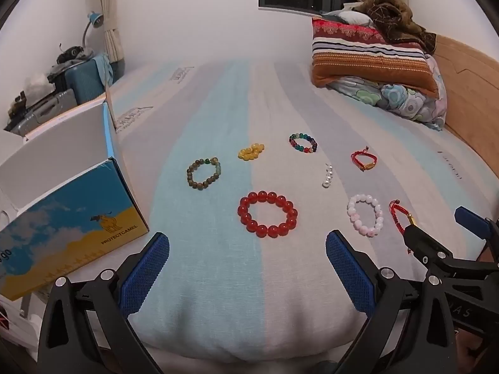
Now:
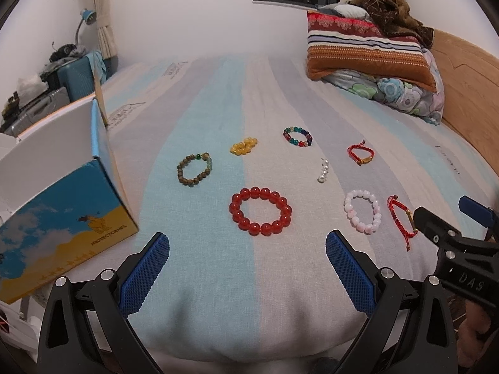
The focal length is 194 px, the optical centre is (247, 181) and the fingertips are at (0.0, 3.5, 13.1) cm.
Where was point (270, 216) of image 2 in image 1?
[277, 218]
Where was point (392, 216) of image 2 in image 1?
[394, 220]
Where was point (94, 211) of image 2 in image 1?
[106, 211]
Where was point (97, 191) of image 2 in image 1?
[111, 191]
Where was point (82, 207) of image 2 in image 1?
[95, 206]
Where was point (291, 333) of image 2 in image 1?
[295, 334]
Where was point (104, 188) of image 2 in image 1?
[118, 189]
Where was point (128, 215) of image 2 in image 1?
[139, 215]
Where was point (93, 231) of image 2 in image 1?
[104, 230]
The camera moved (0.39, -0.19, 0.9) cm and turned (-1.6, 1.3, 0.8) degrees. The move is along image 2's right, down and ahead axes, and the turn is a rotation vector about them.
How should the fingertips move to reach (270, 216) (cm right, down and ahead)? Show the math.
In image 1: (277, 218)
Lens distortion: small
Corrected for the turn = (277, 218) rotated by (1.6, -1.3, -0.8) degrees = (273, 212)
Disparity in y = 212 − 216 = -4 px, too small to triangulate
Estimated depth ≈ 23.7 cm
Right of the camera = (x − centre x) × depth / focal length = (270 − 247) × 23.7 / 194 = 2.8 cm
Down from the camera = (y − centre y) × depth / focal length = (216 − 181) × 23.7 / 194 = 4.3 cm
From the fingertips = (right, down, depth) − fingertips = (2.8, 4.3, 23.7) − (0.0, 3.5, 13.1) = (2.8, 0.8, 10.6) cm
Is that point where the fingertips would close? no
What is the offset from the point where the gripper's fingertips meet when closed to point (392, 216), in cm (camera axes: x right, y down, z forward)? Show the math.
In image 1: (394, 220)
Lens distortion: too large to triangulate
Estimated depth ≈ 23.4 cm
Right of the camera ≈ 22.4 cm
Down from the camera ≈ 5.4 cm
From the fingertips = (right, down, depth) − fingertips = (22.4, 5.4, 23.4) − (0.0, 3.5, 13.1) = (22.4, 1.9, 10.3) cm
Is that point where the fingertips would close? no
